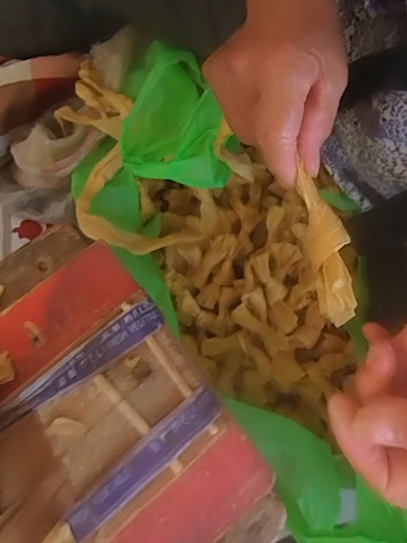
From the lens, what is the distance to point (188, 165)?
1.353ft

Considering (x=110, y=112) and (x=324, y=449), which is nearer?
(x=324, y=449)

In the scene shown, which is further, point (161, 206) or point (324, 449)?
point (161, 206)

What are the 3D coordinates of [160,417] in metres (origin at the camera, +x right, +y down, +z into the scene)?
(-0.023, 0.071, 0.270)

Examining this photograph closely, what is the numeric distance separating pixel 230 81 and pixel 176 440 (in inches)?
7.50

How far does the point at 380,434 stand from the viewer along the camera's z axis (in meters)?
0.242

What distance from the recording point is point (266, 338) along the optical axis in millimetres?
455

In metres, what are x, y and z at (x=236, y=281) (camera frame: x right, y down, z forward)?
(0.034, 0.003, 0.483)

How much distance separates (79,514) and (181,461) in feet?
0.183

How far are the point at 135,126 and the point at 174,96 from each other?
52 mm

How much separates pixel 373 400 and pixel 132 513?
5.30 inches

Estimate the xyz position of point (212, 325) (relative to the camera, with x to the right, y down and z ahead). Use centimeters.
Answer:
(1.0, 4.5, 48.8)

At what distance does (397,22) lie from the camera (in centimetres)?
27.9

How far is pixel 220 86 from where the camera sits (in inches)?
9.51

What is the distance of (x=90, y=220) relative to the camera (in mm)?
463

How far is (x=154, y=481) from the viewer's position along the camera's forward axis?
0.883 feet

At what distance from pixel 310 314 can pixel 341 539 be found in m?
0.191

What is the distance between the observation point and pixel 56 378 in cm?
26.5

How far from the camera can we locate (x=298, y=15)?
0.232 metres

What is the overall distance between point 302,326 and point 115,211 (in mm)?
232
